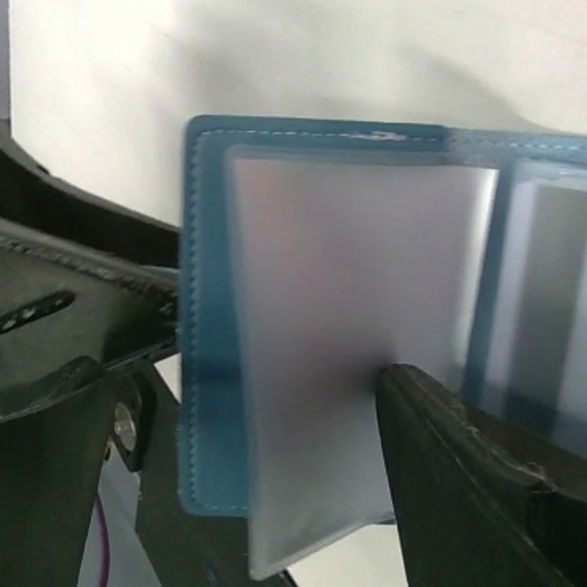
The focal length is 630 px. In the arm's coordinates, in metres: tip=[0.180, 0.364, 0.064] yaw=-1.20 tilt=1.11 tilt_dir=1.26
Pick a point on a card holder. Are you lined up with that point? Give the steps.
Card holder: at (209, 318)
Where the gripper would land if lowered vertically: (242, 375)
Offset right in the picture ≈ 0.002 m
Offset up in the picture ≈ 0.016 m
Picture right, in the arm's axes = (cos(yaw), sin(yaw)) = (cos(-1.20), sin(-1.20)) = (0.362, -0.932)
Picture up, in the arm's axes = (-sin(yaw), cos(yaw)) = (0.932, 0.362)
Move = offset right × picture right + offset up × picture up = 0.002 × (0.362, -0.932) + 0.016 × (0.932, 0.362) = (0.016, 0.004) m
Target = tip + move = (0.180, 0.364) + (0.016, 0.004) = (0.196, 0.368) m
Distance to move = √(0.016² + 0.004²) = 0.016 m
Lined up (within 0.02 m)? 0.016 < 0.02, so yes
